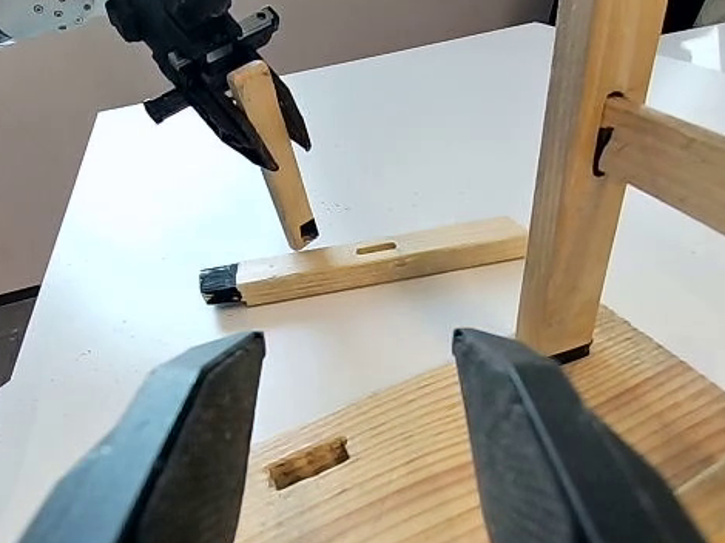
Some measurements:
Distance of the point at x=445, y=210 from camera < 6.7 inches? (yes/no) no
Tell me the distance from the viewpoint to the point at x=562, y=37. 171 millimeters
